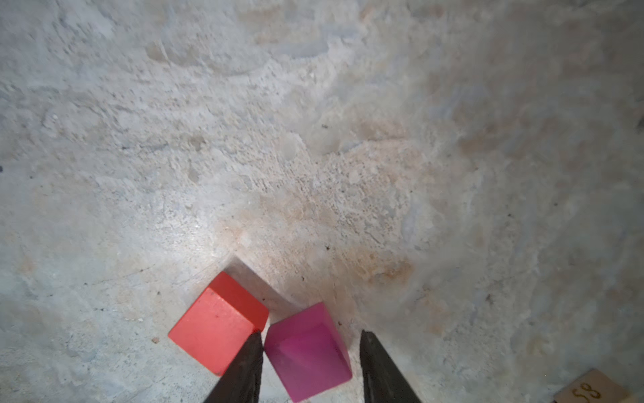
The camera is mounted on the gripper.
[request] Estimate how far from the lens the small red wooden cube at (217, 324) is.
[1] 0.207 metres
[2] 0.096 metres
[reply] [2]
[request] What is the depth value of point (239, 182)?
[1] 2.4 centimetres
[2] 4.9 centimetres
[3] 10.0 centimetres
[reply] [3]
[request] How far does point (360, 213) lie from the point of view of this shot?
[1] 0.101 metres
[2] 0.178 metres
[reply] [1]
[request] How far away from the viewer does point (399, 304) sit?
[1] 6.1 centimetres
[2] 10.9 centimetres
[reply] [2]
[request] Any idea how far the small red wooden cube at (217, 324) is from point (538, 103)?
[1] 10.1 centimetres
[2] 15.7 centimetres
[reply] [2]
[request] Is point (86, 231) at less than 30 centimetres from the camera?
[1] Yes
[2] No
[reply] [1]
